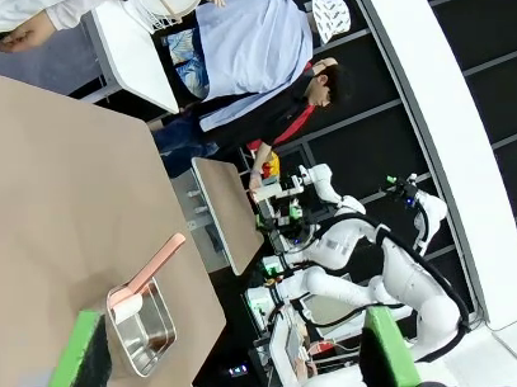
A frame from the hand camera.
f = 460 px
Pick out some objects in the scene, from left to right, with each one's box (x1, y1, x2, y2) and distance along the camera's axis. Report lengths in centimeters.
- pink handled brush: [107, 233, 185, 324]; 61.0 cm
- silver metal tray: [107, 278, 177, 378]; 70.6 cm

